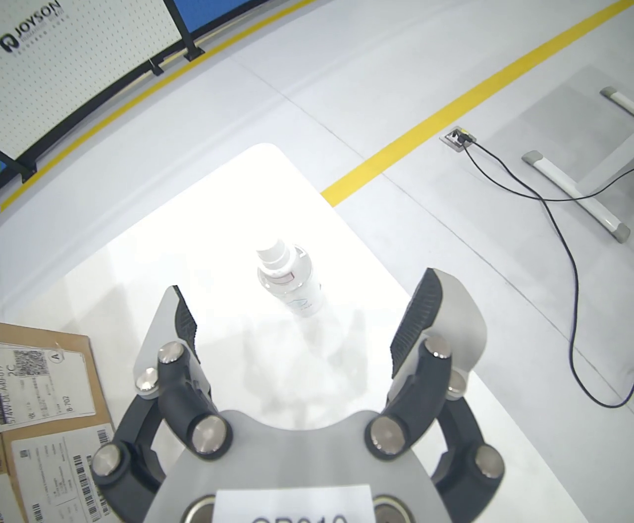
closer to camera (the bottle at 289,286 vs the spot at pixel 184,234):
The bottle at 289,286
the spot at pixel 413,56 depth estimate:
1.376 m
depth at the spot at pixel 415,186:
1.003 m
